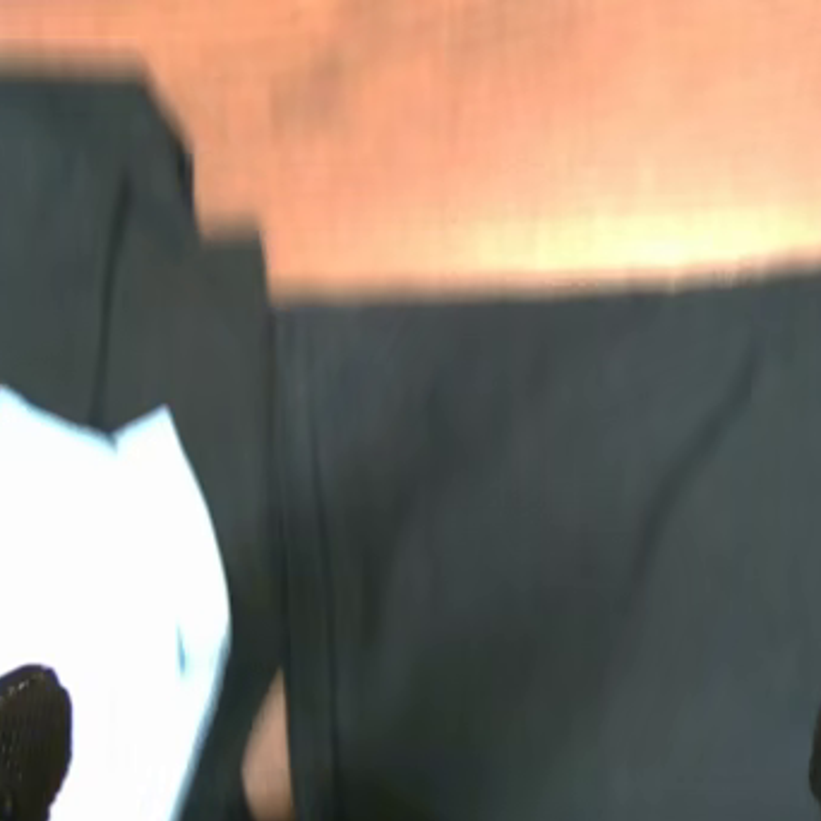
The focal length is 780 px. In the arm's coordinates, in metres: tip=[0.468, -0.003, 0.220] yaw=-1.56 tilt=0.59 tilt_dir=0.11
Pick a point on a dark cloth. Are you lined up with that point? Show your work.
Dark cloth: pixel (666, 507)
Spot straight below the gripper: (479, 588)
Error right in the image ≈ 0.077 m
Error up in the image ≈ 0.034 m
Image right, in the arm's axes = (cos(yaw), sin(yaw)) = (cos(-1.56), sin(-1.56)) = (0.011, -1.000)
Image up, in the arm's axes = (-sin(yaw), cos(yaw)) = (1.000, 0.011)
Move = error right × image right + error up × image up = 0.077 × (0.011, -1.000) + 0.034 × (1.000, 0.011) = (0.035, -0.077) m
Target = tip + move = (0.468, -0.003) + (0.035, -0.077) = (0.503, -0.080) m
Distance to move = √(0.035² + (-0.077)²) = 0.085 m
Lined up (within 0.02 m)? 0.085 ≥ 0.02, so no
